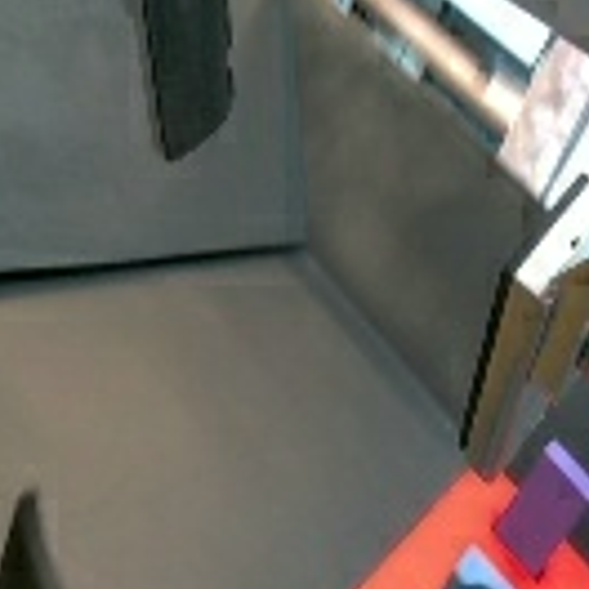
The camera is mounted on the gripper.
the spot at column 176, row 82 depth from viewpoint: 16.0 centimeters.
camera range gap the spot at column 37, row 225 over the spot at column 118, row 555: 10.5 centimeters.
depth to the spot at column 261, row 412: 45.7 centimeters.
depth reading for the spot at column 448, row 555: 36.6 centimeters.
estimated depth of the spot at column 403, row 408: 55.8 centimeters.
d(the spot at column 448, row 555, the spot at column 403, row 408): 19.5 centimeters.
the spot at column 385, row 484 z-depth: 47.6 centimeters.
